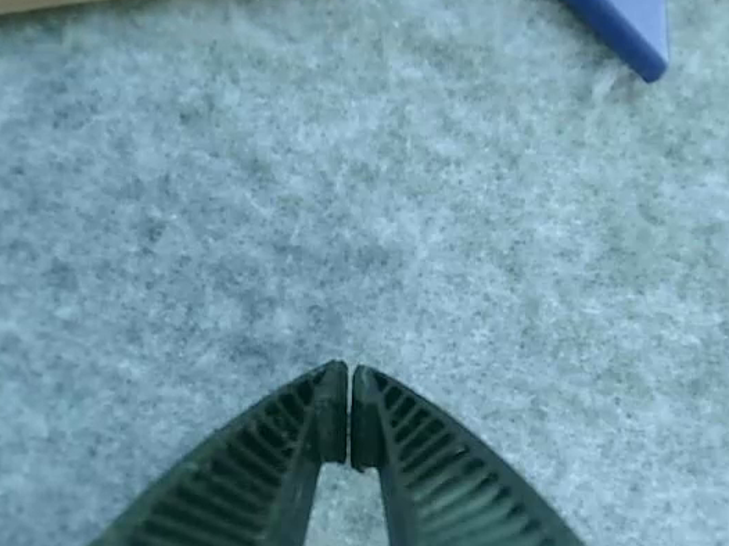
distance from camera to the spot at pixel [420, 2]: 14.2 centimeters.
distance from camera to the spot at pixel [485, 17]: 14.4 centimeters.
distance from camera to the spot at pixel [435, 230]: 13.8 centimeters.
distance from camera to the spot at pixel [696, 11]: 15.0 centimeters.
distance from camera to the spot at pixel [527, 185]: 14.1 centimeters.
